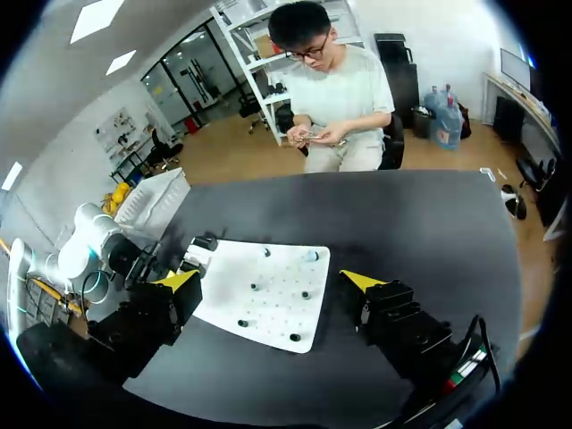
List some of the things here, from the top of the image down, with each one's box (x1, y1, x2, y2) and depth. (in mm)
1. black office chair: [239, 94, 269, 134], 2323 mm
2. black office chair: [378, 114, 405, 170], 682 mm
3. black office chair: [146, 130, 183, 170], 3044 mm
4. white plastic crate: [114, 168, 190, 240], 651 mm
5. white pegboard: [185, 240, 330, 353], 257 mm

